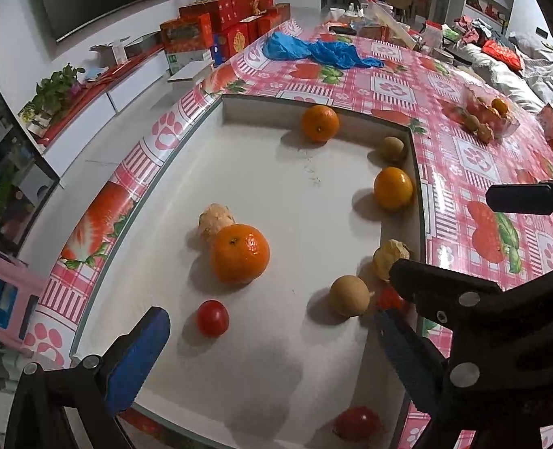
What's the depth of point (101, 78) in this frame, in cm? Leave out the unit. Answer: 107.6
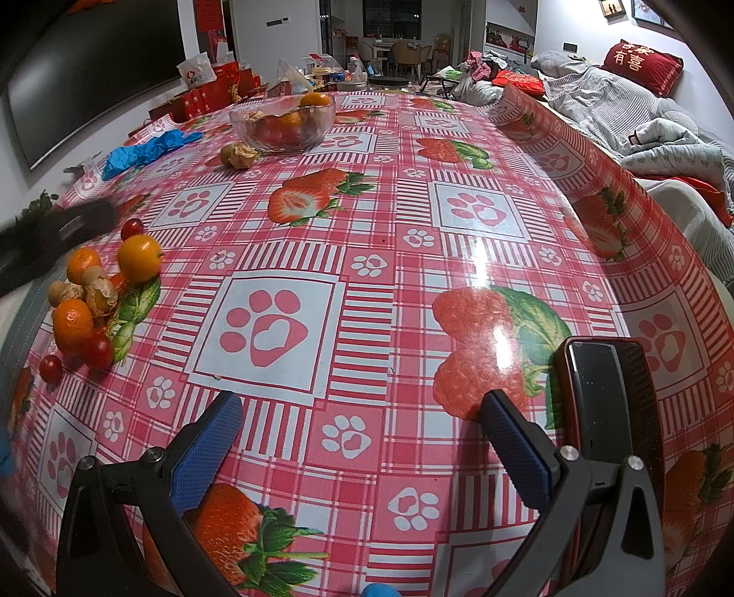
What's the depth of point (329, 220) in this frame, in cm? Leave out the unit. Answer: 18.6
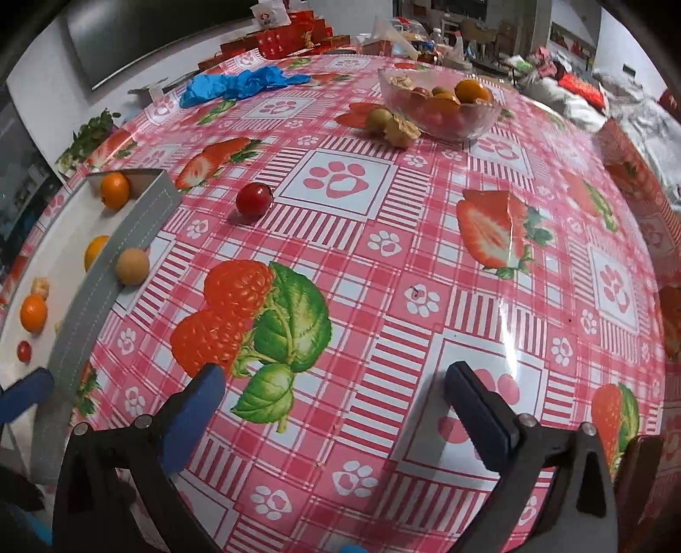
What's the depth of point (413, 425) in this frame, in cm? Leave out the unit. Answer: 10.3
